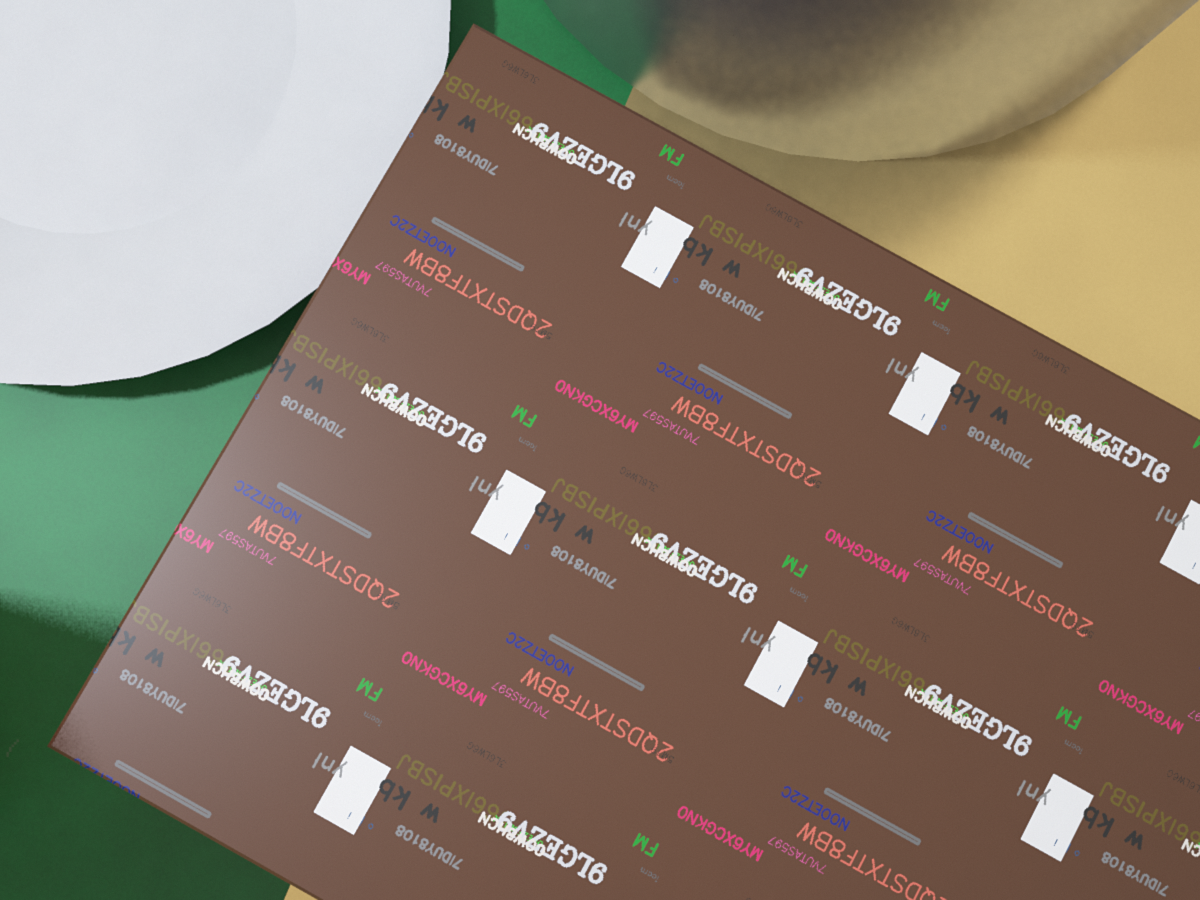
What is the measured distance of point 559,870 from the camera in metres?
0.238

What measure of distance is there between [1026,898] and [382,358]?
15.8cm

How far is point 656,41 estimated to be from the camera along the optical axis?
281 millimetres

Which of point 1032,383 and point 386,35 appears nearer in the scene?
point 1032,383

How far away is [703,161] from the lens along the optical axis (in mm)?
252

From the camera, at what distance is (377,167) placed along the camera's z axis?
0.297 m

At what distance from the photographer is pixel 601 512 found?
245 mm

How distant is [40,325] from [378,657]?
4.76 inches

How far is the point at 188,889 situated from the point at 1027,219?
10.00 inches

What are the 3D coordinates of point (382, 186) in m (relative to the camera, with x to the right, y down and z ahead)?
(-0.042, -0.051, 0.250)

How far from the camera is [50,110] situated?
0.308 meters

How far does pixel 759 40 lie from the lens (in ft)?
0.837

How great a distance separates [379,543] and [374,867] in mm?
59

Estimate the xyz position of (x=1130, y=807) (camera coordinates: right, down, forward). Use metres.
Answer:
(0.099, 0.067, 0.242)

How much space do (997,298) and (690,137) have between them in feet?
0.276

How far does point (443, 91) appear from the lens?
252 mm

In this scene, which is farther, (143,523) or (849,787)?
(143,523)

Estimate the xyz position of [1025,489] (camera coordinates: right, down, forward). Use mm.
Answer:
(82, 8, 247)

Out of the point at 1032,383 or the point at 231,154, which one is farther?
the point at 231,154

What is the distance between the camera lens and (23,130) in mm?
308

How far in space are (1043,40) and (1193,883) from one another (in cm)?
16.1
